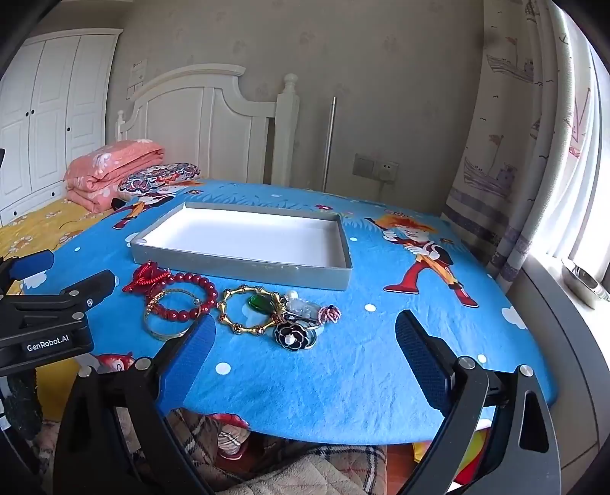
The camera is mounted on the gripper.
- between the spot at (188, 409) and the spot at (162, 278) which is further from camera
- The spot at (162, 278).
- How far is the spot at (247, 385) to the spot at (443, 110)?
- 1.001 m.
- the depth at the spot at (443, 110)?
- 0.667 m.
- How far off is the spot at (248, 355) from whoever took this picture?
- 0.185 m.
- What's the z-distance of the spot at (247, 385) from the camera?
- 0.159 m.
